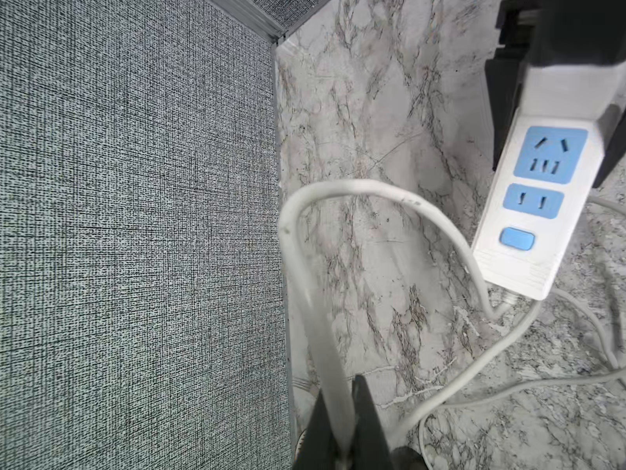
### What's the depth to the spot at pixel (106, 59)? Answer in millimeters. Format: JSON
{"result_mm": 461}

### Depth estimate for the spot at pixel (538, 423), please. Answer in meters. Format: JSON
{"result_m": 0.293}

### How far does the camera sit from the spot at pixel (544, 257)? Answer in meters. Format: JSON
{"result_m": 0.164}

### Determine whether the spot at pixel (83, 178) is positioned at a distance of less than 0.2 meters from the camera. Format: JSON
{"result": false}

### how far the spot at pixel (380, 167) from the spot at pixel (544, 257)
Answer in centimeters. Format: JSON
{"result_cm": 32.0}

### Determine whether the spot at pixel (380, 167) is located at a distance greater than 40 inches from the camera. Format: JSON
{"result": false}

